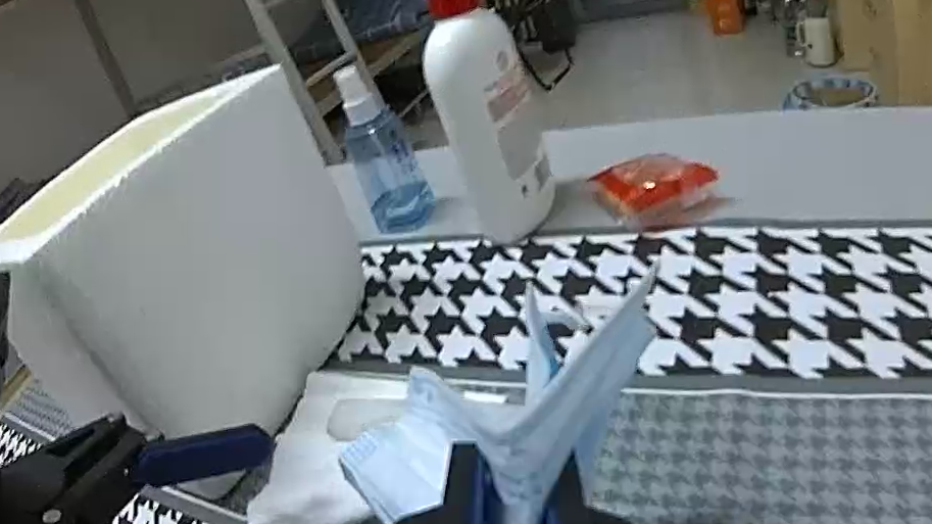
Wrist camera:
Q1. How much does the red snack packet measure along its longest side? Report lengths in mm.
A1. Roughly 77 mm at its longest.

Q2. depth check: the foam box vs the red snack packet, which is farther
A2. The red snack packet is deeper.

